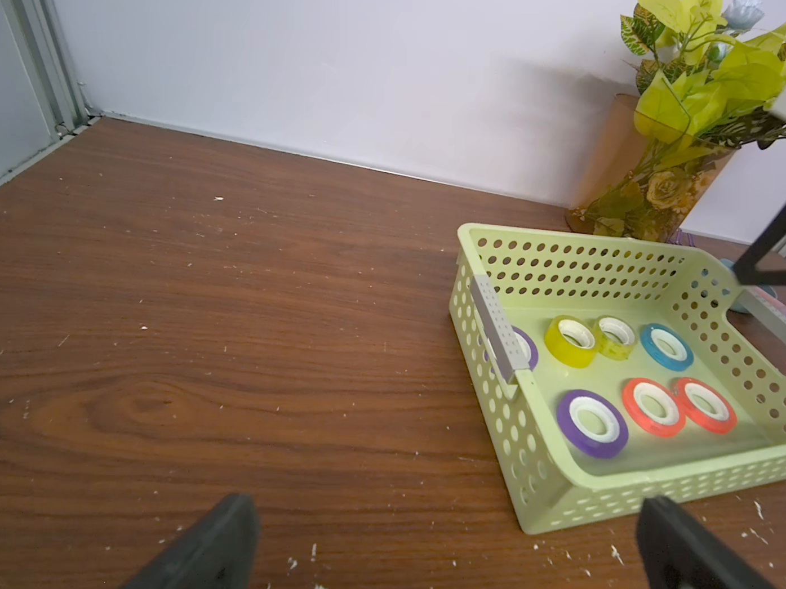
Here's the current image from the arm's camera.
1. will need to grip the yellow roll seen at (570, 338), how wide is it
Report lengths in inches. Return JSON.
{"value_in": 1.8}
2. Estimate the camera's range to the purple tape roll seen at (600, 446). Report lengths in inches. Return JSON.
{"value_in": 11.3}
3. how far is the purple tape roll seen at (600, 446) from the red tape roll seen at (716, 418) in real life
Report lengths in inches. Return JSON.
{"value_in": 5.5}
